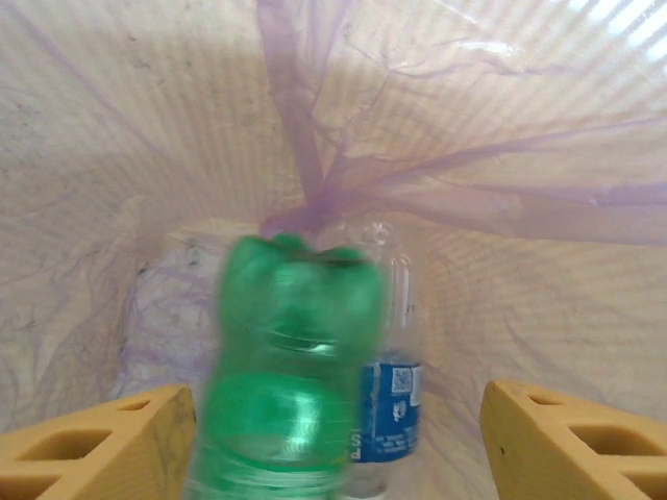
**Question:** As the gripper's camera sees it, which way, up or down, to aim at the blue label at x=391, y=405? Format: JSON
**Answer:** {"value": "down"}

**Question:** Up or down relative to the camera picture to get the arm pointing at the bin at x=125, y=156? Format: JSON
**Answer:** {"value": "up"}

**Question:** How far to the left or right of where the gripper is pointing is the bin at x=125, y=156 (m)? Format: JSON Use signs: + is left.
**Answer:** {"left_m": 0.085}

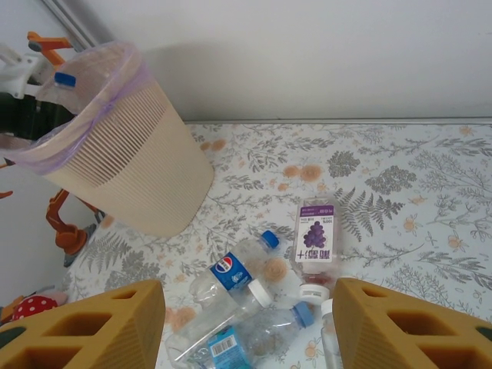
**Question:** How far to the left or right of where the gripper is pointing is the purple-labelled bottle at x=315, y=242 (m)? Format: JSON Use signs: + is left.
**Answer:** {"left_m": -0.099}

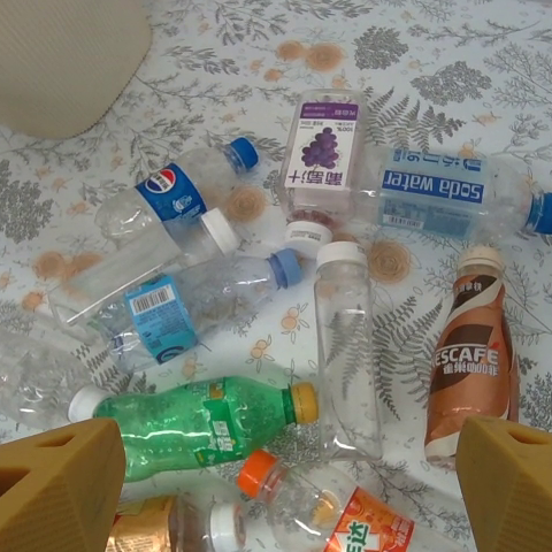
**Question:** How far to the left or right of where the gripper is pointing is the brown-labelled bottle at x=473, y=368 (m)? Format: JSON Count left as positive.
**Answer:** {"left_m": -0.119}

